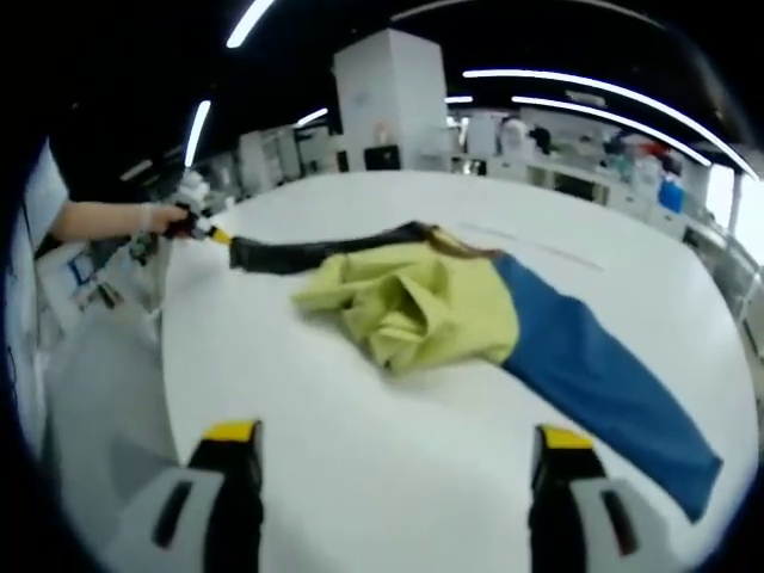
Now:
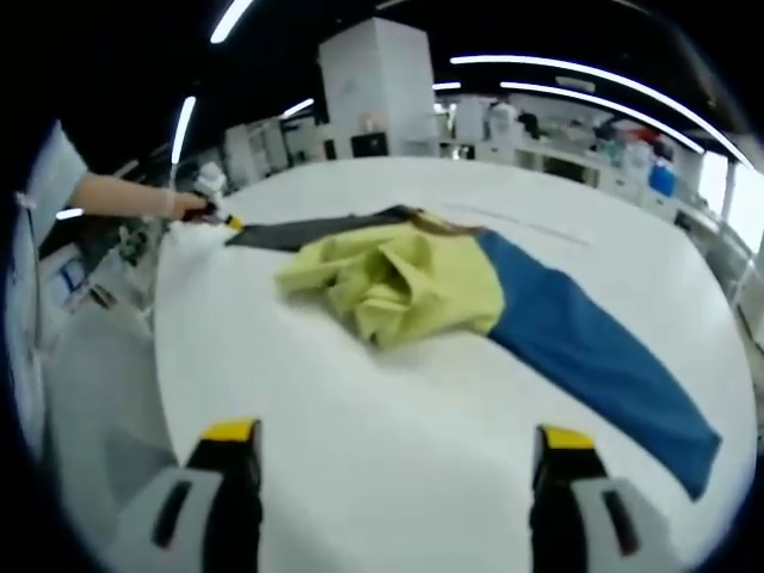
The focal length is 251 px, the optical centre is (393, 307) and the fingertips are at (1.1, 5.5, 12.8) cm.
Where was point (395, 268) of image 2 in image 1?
[411, 296]
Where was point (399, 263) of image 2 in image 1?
[416, 290]
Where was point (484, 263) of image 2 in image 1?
[500, 289]
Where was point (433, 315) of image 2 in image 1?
[449, 344]
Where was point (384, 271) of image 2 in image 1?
[400, 298]
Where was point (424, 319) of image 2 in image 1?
[439, 347]
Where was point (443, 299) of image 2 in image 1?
[459, 327]
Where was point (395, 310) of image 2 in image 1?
[411, 340]
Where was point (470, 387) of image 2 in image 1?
[483, 416]
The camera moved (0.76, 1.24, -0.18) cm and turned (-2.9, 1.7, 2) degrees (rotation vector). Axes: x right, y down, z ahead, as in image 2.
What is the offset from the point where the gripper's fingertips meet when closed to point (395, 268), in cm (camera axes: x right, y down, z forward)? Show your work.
In image 1: (411, 296)
Lens distortion: small
Without the rotation = (411, 296) rotated by (2.9, -1.7, -2) degrees = (403, 283)
Disparity in y = 283 - 268 = 15 px
Pixels from centre = 283 - 307 = -24 px
Depth = (focal length · move down - pixels from centre · move ahead) / disparity = (251 · 1.24 - (-24) · (-0.18)) / 15 = (311.24 - 4.32) / 15 = 306.92 / 15 = 20.5 cm
Right of the camera = (x - centre x) · depth / focal length = (395 - 393) · 20.5 / 251 = 0.2 cm
Down from the camera = (y - centre y) · depth / focal length = (268 - 307) · 20.5 / 251 = -3.2 cm
Offset = (right, down, depth) - fingertips = (0.2, -3.2, 20.5) - (1.1, 5.5, 12.8) = (-0.9, -8.7, 7.7) cm
Between the fingers? no
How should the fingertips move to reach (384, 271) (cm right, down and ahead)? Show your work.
In image 1: (400, 298)
Lens distortion: small
Without the rotation = (400, 298) rotated by (2.9, -1.7, -2) degrees = (392, 285)
Disparity in y = 285 - 271 = 14 px
Pixels from centre = 285 - 307 = -22 px
Depth = (focal length · move down - pixels from centre · move ahead) / disparity = (251 · 1.24 - (-22) · (-0.18)) / 14 = (311.24 - 3.96) / 14 = 307.28 / 14 = 21.9 cm
Right of the camera = (x - centre x) · depth / focal length = (384 - 393) · 21.9 / 251 = -0.8 cm
Down from the camera = (y - centre y) · depth / focal length = (271 - 307) · 21.9 / 251 = -3.1 cm
Offset = (right, down, depth) - fingertips = (-0.8, -3.1, 21.9) - (1.1, 5.5, 12.8) = (-1.9, -8.6, 9.1) cm
Between the fingers? no
